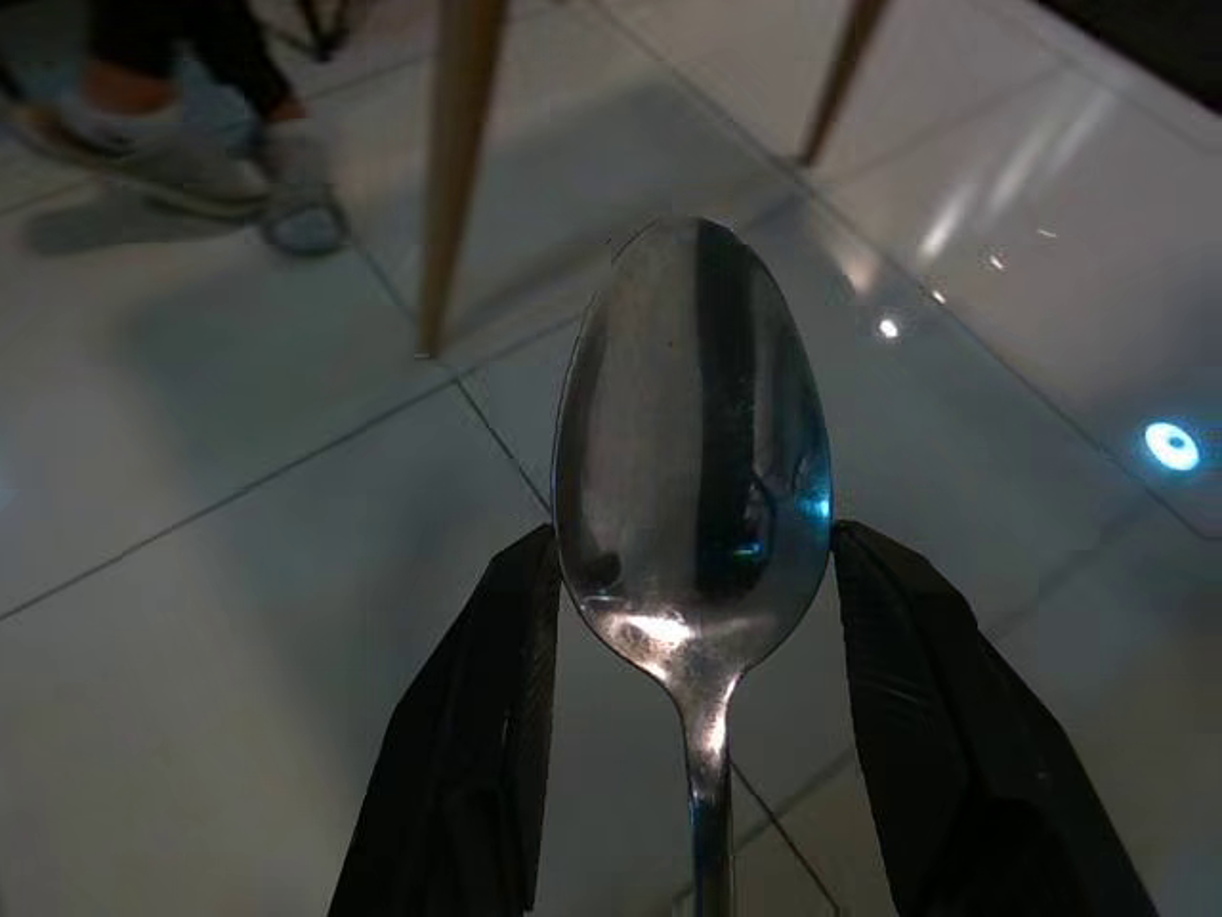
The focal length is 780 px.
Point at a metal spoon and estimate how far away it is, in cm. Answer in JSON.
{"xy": [694, 472], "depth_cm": 10.7}
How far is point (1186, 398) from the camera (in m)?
0.900
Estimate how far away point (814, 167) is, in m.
1.039
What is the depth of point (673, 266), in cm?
11.6
